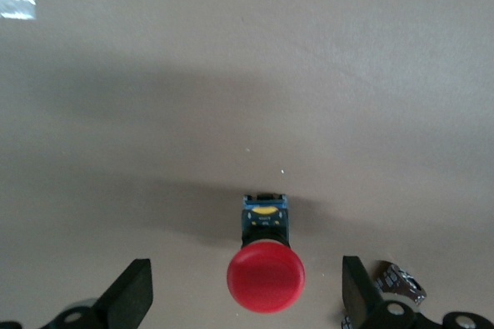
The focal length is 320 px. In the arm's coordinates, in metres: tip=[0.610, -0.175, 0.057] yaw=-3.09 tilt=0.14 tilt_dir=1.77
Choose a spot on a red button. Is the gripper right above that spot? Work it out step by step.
Red button: at (265, 271)
Spot straight below the gripper: (248, 264)
Offset right in the image ≈ 0.009 m
Offset up in the image ≈ 0.004 m
Image right, in the arm's axes = (cos(yaw), sin(yaw)) = (cos(-3.09), sin(-3.09)) = (-0.999, -0.052)
Image up, in the arm's axes = (-sin(yaw), cos(yaw)) = (0.052, -0.999)
Move = offset right · image right + offset up · image up = 0.009 · (-0.999, -0.052) + 0.004 · (0.052, -0.999) = (-0.009, -0.004) m
Target = tip + move = (0.610, -0.175) + (-0.009, -0.004) = (0.601, -0.179) m
Length of the move = √((-0.009)² + (-0.004)²) = 0.010 m
Lined up (within 0.02 m)? 0.010 < 0.02, so yes
